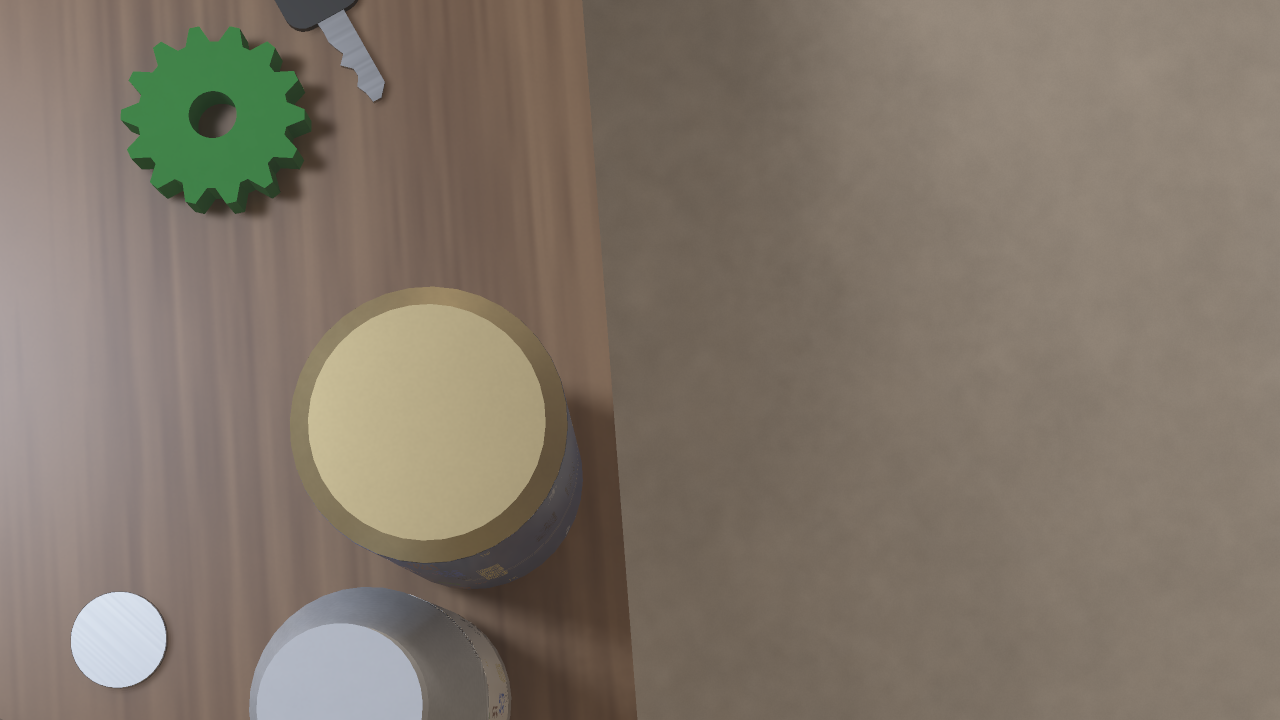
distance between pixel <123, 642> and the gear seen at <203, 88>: 135 mm
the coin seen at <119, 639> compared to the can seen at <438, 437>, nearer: The can
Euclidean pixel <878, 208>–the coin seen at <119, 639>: 891 mm
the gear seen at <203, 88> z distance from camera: 603 mm
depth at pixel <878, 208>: 1434 mm
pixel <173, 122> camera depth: 601 mm
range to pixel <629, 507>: 1411 mm
